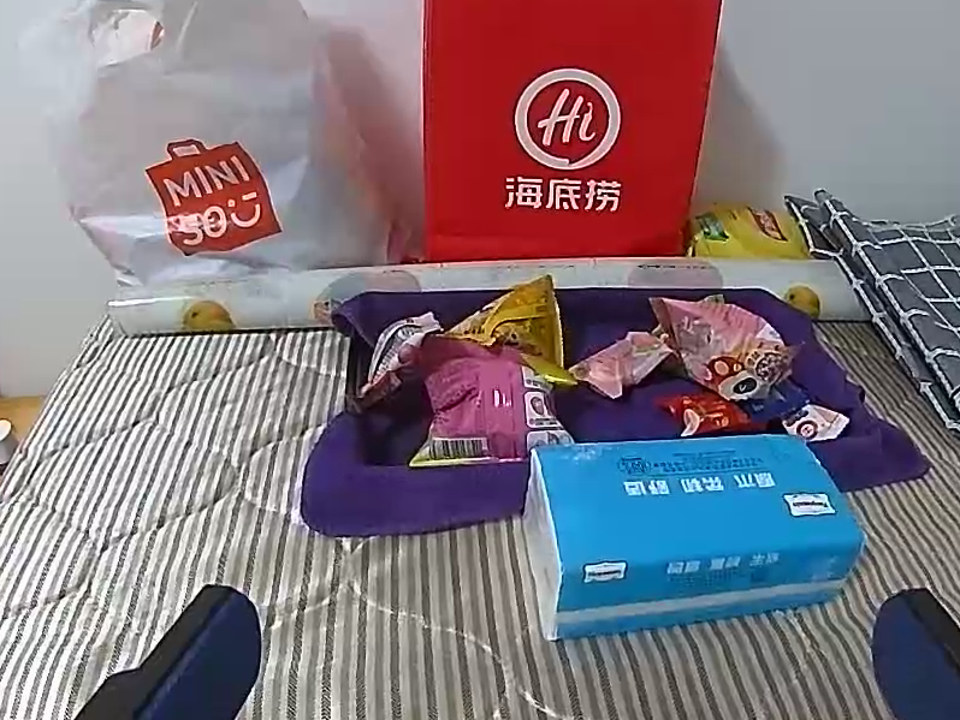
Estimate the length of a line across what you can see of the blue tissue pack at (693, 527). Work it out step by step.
Real size ≈ 9.3 cm
Endpoints: (684, 439), (704, 620)
Size in the image = √((704 − 684)² + (620 − 439)²) = 182 px
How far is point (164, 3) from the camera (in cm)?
37.6
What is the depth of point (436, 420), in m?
0.43
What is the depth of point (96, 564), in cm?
34.3
